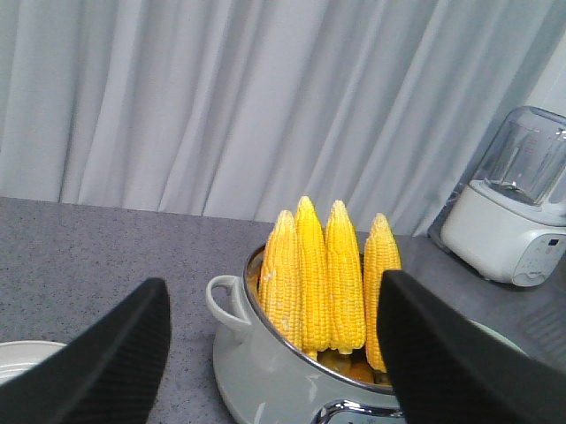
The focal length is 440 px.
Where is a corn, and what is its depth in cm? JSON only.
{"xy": [342, 253], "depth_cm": 52.9}
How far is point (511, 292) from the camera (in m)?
0.951
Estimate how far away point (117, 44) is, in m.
0.635
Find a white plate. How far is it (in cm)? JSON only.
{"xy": [19, 355], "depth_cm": 42.2}
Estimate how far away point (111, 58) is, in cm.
64.3
